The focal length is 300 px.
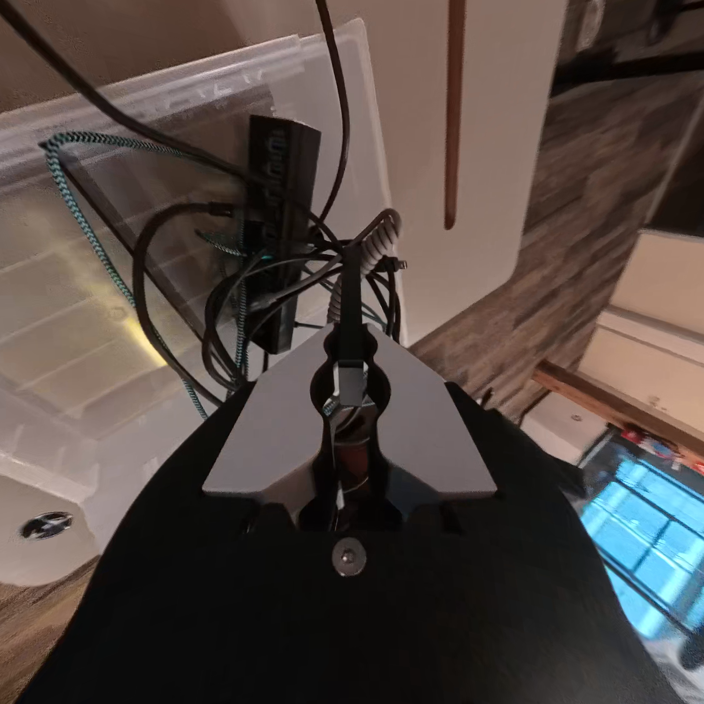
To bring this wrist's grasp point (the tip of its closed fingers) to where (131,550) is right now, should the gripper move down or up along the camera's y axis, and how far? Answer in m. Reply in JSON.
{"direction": "down", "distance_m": 0.050}

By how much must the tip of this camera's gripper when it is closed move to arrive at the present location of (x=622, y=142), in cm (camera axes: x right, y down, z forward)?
(174.7, -133.8, 175.4)

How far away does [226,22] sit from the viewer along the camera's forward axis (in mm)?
182

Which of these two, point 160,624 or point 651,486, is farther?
point 651,486

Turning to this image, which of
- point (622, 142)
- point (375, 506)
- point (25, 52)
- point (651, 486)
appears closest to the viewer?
point (25, 52)

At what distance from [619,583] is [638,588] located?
10.419 ft

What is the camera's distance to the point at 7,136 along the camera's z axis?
0.100m

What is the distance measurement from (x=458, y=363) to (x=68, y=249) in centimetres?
219.7

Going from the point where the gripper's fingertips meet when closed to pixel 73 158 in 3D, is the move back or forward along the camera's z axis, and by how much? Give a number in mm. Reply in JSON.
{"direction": "forward", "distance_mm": 18}

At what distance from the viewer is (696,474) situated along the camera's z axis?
3.592m

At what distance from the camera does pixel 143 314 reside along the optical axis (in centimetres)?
15.9

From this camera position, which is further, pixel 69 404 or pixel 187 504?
pixel 69 404

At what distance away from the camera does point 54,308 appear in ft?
0.663

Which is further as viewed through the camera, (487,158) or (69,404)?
(487,158)

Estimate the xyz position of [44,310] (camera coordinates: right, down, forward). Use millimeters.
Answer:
(-208, -28, 200)

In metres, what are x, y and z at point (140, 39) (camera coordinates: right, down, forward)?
(-0.119, -0.176, 0.166)

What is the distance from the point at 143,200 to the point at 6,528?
1.005 feet

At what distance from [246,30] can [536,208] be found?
202.3cm

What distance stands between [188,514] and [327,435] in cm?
3.4

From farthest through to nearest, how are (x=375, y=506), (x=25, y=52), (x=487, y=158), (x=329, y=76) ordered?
(x=375, y=506), (x=487, y=158), (x=329, y=76), (x=25, y=52)

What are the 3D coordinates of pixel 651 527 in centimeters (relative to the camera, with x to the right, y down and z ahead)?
(383.2, 225.0, 378.1)

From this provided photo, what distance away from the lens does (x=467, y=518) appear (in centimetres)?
5.9

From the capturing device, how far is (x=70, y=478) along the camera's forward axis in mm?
222

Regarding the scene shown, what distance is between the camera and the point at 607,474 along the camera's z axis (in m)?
3.976

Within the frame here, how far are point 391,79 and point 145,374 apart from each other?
331 mm

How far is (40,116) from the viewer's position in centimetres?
9.9

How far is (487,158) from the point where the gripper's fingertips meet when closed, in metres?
0.345
